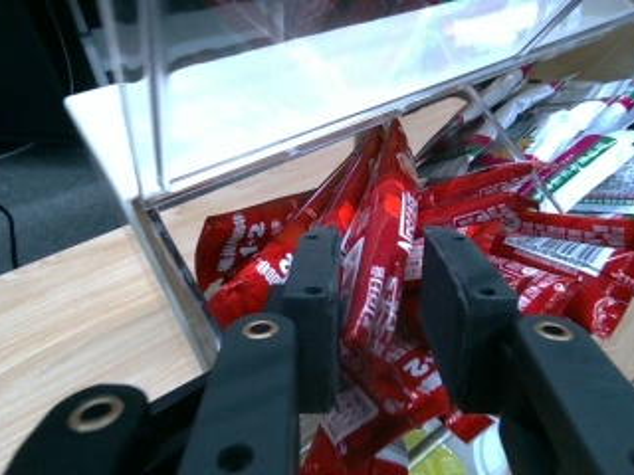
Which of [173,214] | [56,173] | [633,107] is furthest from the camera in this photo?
[56,173]

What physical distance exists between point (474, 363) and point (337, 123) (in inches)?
2.90

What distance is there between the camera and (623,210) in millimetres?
175

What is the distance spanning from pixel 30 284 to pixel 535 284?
1.432 feet

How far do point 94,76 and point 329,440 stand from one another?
6.343 ft

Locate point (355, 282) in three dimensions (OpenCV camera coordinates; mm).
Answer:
(8, 10, 94)

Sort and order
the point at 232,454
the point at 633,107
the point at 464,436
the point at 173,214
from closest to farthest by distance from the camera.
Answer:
the point at 232,454, the point at 464,436, the point at 173,214, the point at 633,107

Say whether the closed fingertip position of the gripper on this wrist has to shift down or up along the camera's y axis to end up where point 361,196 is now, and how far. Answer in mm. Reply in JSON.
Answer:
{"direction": "up", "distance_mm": 21}

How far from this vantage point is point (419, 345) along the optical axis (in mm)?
99

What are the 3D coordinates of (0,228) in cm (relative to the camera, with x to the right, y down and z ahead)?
(-99.5, -2.8, 140.0)

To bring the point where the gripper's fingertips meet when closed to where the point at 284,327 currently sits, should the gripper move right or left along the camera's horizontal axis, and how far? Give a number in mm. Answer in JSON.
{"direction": "left", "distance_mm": 21}

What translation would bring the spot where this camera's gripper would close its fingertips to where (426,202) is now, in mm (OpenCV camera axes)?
(23, -20, 35)

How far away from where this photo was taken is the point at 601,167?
6.86 inches

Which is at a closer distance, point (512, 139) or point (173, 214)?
point (173, 214)

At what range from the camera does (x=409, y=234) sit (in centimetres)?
10.7

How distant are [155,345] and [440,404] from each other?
310 mm

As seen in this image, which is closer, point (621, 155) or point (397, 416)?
point (397, 416)

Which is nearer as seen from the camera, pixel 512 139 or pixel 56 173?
pixel 512 139

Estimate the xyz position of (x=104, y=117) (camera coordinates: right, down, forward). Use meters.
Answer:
(-0.063, -0.036, 0.130)

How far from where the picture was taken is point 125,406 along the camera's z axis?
0.059m

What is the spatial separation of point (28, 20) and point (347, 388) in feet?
5.008

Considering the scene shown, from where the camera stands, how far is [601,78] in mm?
226

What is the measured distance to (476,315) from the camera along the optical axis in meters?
0.067

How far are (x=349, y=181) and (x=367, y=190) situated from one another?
0.035 feet

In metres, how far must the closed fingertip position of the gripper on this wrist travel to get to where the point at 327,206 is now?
0.035

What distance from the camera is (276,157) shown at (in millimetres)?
114

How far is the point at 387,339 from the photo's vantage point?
92 millimetres
